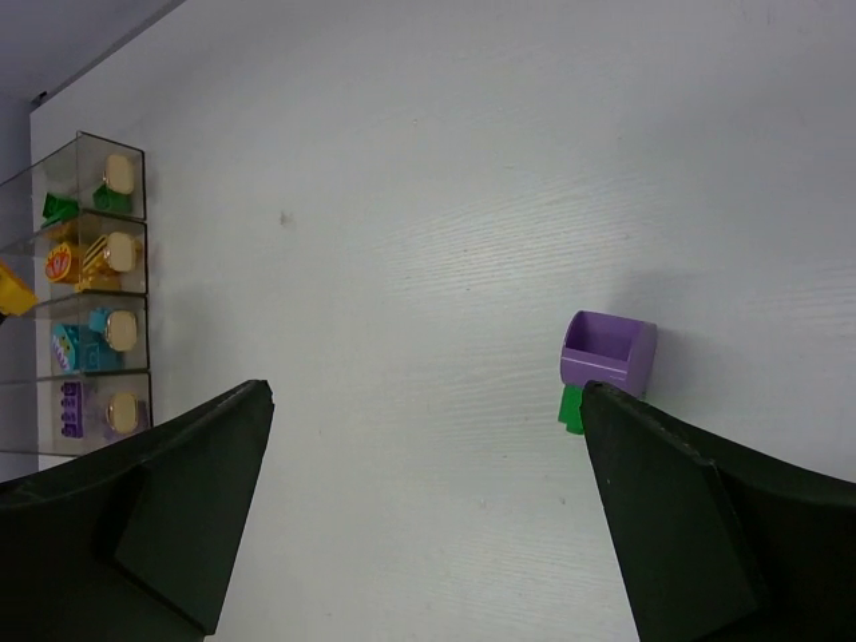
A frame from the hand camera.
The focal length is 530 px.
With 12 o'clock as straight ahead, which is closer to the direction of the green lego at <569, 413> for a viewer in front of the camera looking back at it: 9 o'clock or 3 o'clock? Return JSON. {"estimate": "9 o'clock"}
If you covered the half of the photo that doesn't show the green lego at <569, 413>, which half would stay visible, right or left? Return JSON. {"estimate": "right"}
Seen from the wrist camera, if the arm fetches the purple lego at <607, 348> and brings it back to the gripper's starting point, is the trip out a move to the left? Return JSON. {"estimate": "no"}
